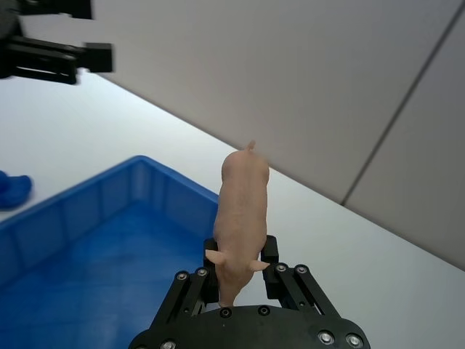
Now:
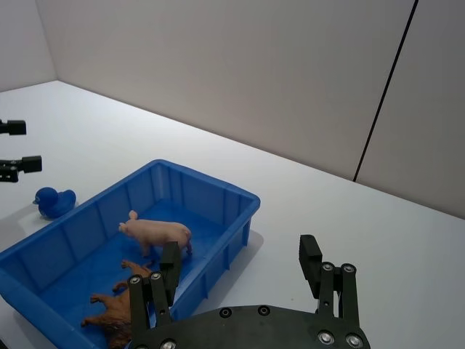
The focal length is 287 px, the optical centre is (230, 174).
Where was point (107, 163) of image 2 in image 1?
[76, 147]
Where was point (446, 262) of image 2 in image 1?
[431, 308]
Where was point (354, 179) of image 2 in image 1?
[343, 203]
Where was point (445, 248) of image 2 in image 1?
[429, 291]
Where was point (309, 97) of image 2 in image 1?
[313, 111]
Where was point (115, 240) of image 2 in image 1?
[77, 245]
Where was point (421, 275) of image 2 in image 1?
[408, 321]
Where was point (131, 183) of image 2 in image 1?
[107, 181]
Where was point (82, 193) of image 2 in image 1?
[42, 179]
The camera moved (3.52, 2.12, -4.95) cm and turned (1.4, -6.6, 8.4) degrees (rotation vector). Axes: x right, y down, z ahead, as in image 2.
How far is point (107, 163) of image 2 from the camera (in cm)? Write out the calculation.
Match in image 1: (76, 147)
Lens distortion: small
Without the rotation = (76, 147) rotated by (-1.4, 6.6, -8.4) degrees = (115, 174)
Disparity in y = 174 - 163 = 11 px
Pixels from centre = 174 - 174 = 0 px
Depth = (focal length * move down - pixels from centre * move ahead) / disparity = (287 * 2.12 - 0 * (-4.95)) / 11 = (608.44 - 0) / 11 = 608.44 / 11 = 55.3 cm
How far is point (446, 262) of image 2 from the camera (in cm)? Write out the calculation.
Match in image 1: (431, 308)
Lens distortion: small
Without the rotation = (431, 308) rotated by (-1.4, 6.6, -8.4) degrees = (508, 294)
Disparity in x = 508 - 446 = 62 px
Pixels from centre = 508 - 230 = 278 px
Depth = (focal length * move right - pixels from centre * move ahead) / disparity = (287 * 3.52 - 278 * (-4.95)) / 62 = (1010.24 - (-1376.1)) / 62 = 2386.34 / 62 = 38.5 cm
